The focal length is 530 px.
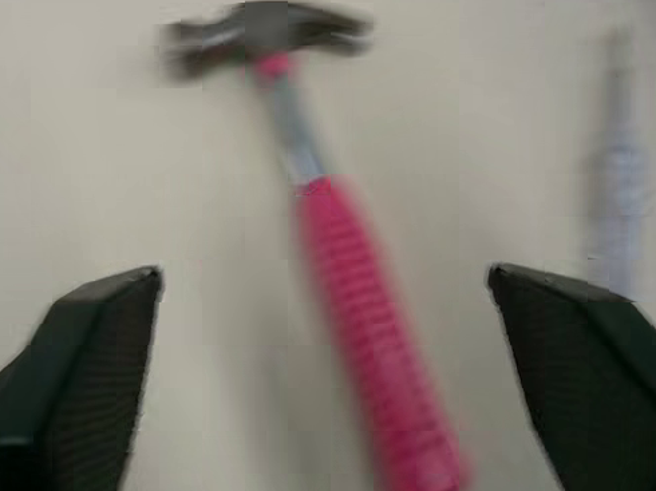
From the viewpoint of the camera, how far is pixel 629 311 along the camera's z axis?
0.073 m

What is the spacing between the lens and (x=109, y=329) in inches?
2.78

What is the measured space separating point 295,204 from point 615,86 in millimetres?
135

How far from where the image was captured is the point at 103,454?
69 millimetres

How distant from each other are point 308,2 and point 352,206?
3.95 inches

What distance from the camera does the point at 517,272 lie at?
3.78 inches

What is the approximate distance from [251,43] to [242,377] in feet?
0.402

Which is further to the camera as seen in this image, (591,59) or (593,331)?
(591,59)

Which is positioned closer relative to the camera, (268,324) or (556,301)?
(556,301)

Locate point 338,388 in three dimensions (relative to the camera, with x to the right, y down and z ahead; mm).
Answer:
(3, 45, 167)

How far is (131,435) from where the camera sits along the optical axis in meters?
0.083

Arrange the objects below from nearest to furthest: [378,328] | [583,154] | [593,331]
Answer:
[593,331]
[378,328]
[583,154]

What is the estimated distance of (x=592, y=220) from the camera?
19.1 centimetres

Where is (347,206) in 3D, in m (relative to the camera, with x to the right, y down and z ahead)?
(0.006, -0.013, 0.173)

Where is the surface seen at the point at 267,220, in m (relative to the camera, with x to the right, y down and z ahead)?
(-0.022, -0.009, 0.185)

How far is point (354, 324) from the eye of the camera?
0.158 meters

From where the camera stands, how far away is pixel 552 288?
0.274 ft

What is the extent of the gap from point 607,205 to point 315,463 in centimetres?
13.5

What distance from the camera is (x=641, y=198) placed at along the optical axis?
0.196 m

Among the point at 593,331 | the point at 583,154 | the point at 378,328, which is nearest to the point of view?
the point at 593,331

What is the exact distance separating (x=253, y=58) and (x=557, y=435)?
0.170 metres

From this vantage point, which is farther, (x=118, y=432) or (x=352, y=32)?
(x=352, y=32)

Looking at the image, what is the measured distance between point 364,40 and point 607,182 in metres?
0.106
